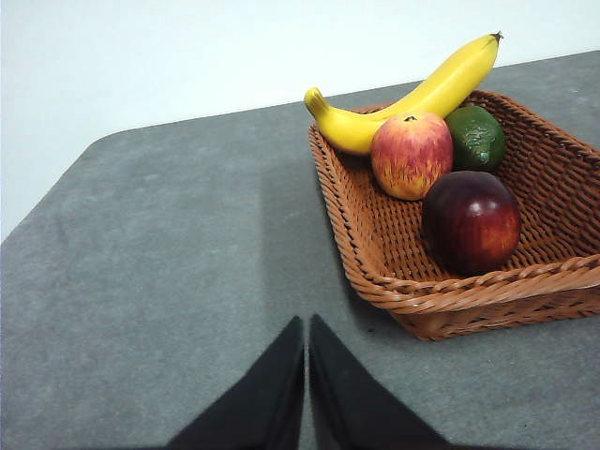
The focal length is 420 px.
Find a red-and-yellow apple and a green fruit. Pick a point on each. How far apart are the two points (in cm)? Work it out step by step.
Red-and-yellow apple: at (412, 155), depth ≈ 34.3 cm
Green fruit: at (476, 137), depth ≈ 36.8 cm
Offset across the image ≈ 6.4 cm
Depth offset = 36.8 - 34.3 = 2.5 cm
Straight-line distance = √(offset across the image² + depth offset²) = √(6.4² + 2.5²) = 6.9 cm
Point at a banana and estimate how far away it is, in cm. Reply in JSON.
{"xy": [429, 96], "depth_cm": 40.2}
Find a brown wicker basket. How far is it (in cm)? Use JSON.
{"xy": [451, 303], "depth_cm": 20.4}
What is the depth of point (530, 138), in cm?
35.9
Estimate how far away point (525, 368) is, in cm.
23.6
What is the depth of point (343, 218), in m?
0.27
